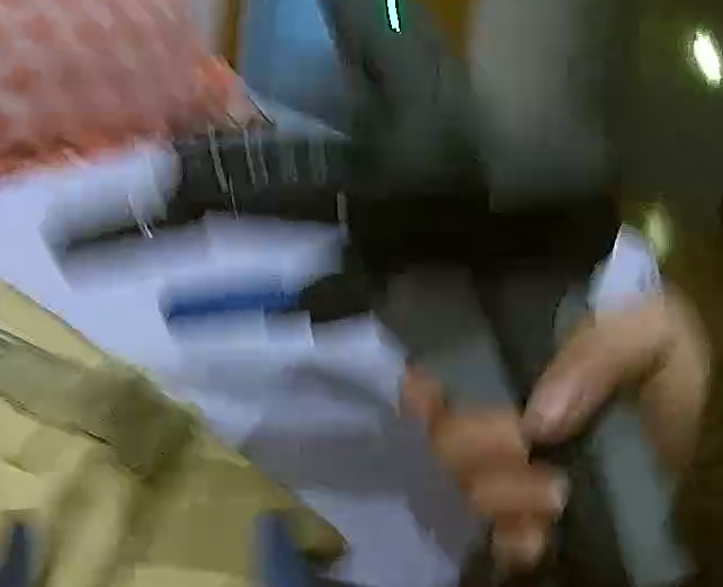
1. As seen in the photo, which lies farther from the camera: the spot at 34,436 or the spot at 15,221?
the spot at 15,221
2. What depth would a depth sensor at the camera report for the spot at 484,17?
2051 mm
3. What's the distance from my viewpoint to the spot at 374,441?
284 mm
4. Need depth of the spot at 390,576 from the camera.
224 mm
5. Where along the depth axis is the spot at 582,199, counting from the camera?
193 mm
